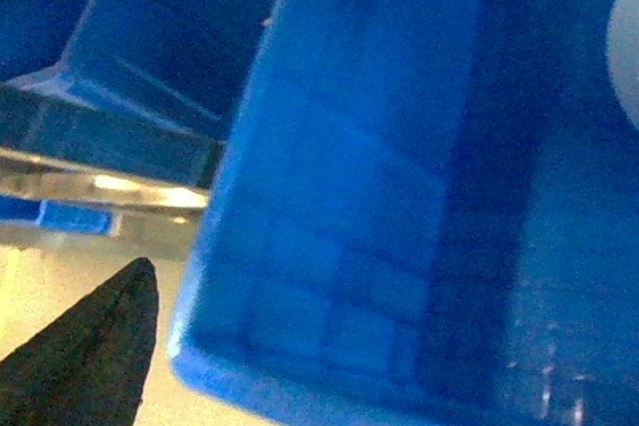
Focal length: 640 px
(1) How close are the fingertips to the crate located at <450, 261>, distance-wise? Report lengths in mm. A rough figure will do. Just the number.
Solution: 293
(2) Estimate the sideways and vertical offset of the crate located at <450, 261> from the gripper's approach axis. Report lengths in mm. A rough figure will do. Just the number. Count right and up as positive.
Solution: 40, -188
